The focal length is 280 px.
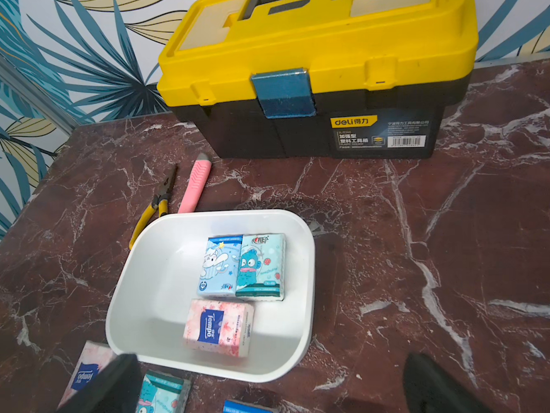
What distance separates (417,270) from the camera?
311mm

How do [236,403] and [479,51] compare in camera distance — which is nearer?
[236,403]

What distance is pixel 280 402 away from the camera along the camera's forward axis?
28.9cm

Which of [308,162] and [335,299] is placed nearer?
[335,299]

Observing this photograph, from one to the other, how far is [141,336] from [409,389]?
34.1cm

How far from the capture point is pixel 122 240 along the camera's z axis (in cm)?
47.4

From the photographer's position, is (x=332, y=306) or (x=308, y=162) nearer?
(x=332, y=306)

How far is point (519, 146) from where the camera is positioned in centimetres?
34.4

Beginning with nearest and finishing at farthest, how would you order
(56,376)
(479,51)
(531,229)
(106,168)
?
(531,229)
(56,376)
(479,51)
(106,168)

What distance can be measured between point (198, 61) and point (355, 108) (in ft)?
0.620

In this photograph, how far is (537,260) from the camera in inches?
11.11

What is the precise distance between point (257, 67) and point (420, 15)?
160 millimetres

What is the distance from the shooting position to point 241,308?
12.46 inches

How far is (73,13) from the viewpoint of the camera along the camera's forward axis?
50.9 centimetres

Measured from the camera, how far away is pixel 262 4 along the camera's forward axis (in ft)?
1.122

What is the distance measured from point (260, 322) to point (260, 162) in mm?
238

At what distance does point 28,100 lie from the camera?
0.684m

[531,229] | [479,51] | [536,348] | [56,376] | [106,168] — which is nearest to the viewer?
[536,348]

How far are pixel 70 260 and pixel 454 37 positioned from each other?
2.014 ft

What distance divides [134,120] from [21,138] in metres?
0.293

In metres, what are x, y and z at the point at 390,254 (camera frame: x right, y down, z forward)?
(0.135, 0.052, 0.328)

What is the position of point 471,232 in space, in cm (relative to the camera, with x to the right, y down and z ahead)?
(21.8, 2.7, 31.4)

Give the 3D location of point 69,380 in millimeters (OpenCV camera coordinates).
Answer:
(-281, 221, 376)
